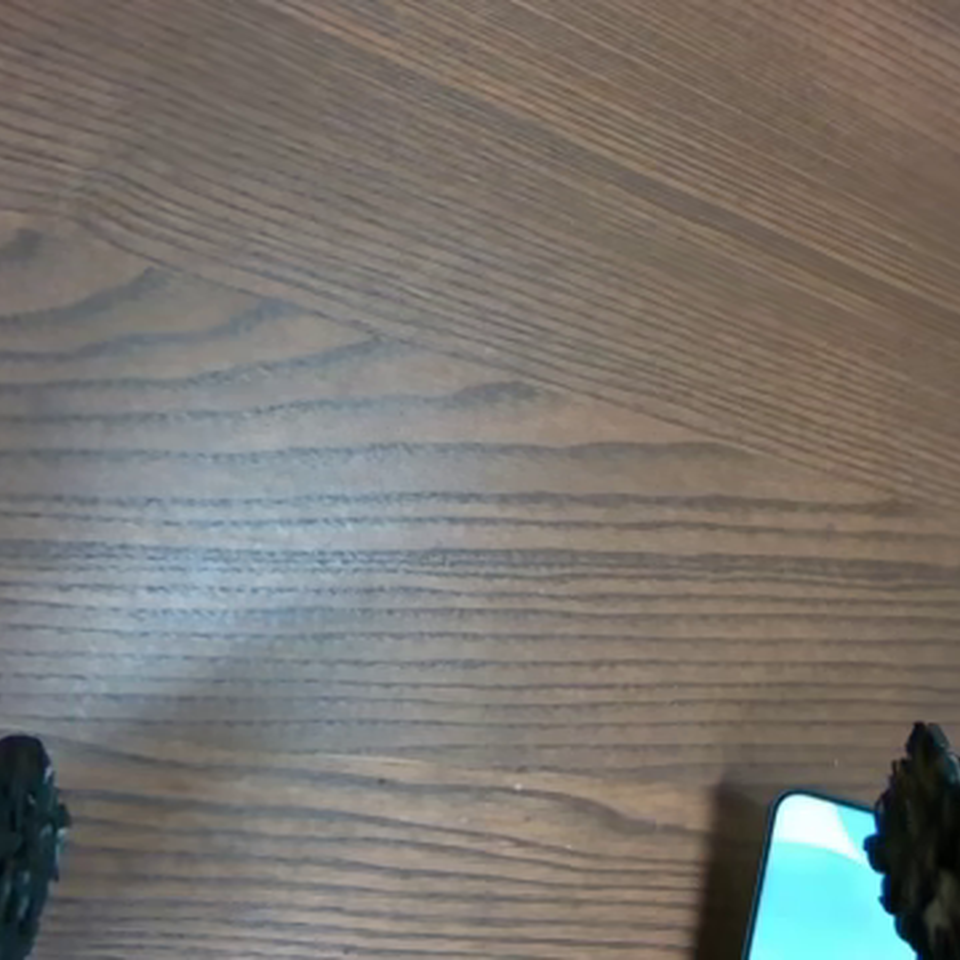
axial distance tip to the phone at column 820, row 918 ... 0.127 m.
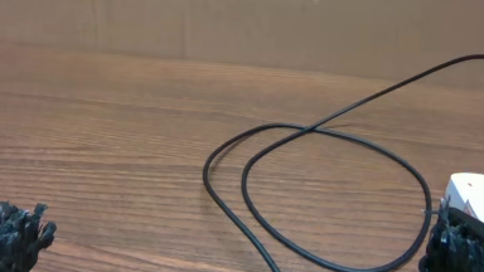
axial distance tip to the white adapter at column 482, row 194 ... 0.175 m.
